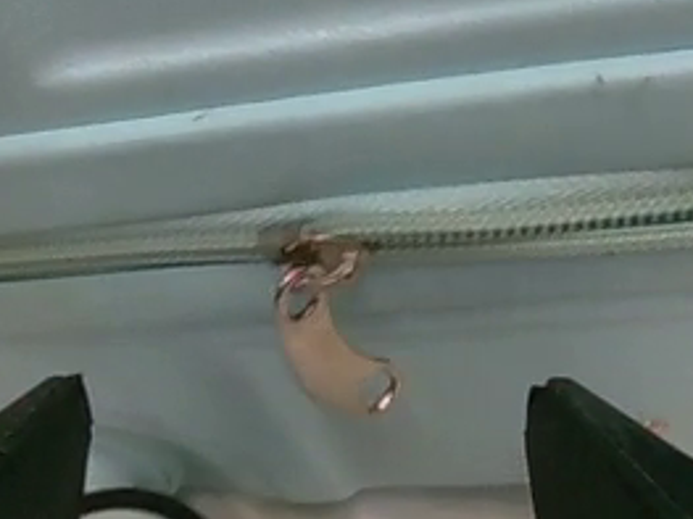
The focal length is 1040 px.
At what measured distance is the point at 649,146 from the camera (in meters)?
0.119

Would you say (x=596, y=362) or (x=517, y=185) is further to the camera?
(x=596, y=362)

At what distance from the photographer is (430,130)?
0.119 metres

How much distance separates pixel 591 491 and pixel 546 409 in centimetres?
2.3

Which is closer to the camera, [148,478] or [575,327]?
[575,327]

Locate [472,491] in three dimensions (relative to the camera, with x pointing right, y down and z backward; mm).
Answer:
(29, 54, -240)

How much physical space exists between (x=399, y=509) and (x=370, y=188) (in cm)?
13.1

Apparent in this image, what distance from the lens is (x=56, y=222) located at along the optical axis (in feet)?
0.451

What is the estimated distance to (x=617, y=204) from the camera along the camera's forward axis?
126 mm

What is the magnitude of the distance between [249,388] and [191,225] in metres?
0.055

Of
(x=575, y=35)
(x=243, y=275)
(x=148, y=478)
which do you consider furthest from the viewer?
(x=148, y=478)

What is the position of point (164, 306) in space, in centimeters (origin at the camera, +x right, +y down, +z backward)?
(-2.7, 0.7, -15.6)

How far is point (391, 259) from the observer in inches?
5.36

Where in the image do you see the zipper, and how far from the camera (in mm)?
[649, 212], 126 mm

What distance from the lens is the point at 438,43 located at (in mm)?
113

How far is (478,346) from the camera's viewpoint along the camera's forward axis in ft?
0.529

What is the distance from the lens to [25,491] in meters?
0.117

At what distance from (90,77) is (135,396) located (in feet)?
0.269
